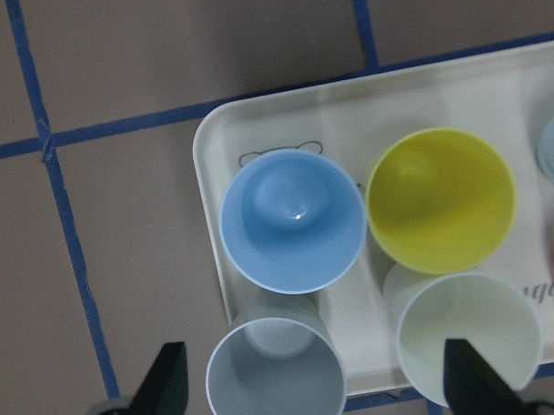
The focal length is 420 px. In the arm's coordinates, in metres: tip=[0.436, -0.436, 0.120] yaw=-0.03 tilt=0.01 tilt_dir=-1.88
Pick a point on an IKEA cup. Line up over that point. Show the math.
IKEA cup: pixel (292, 218)
Spot straight below the gripper: (304, 300)
Error right in the picture ≈ -0.004 m
Error up in the picture ≈ 0.029 m
Picture right, in the arm's axes = (cos(yaw), sin(yaw)) = (cos(-0.03), sin(-0.03)) = (1.000, -0.030)
Picture up, in the arm's axes = (-sin(yaw), cos(yaw)) = (0.030, 1.000)
Move = error right × picture right + error up × picture up = -0.004 × (1.000, -0.030) + 0.029 × (0.030, 1.000) = (-0.003, 0.029) m
New position = tip + move = (0.436, -0.436) + (-0.003, 0.029) = (0.433, -0.407) m
Distance to move = √((-0.003)² + 0.029²) = 0.029 m
Already lined up (within 0.02 m)? 0.029 ≥ 0.02, so no
